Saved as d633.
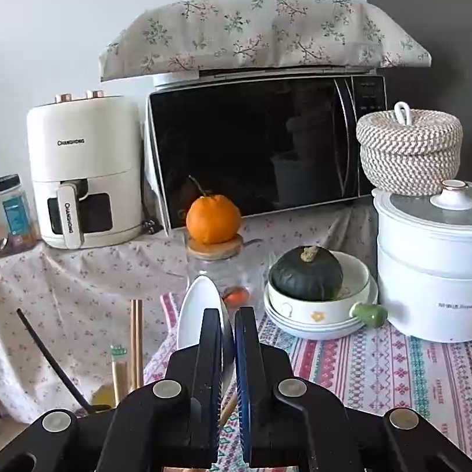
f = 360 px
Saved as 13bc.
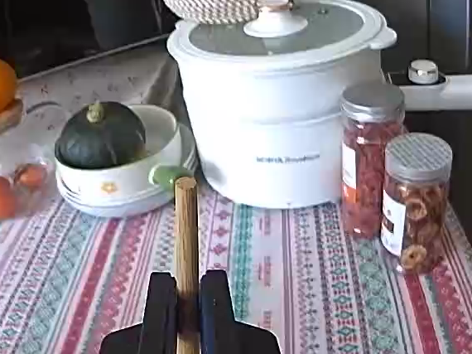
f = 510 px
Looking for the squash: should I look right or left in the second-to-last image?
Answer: Right.
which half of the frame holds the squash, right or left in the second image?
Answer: Left.
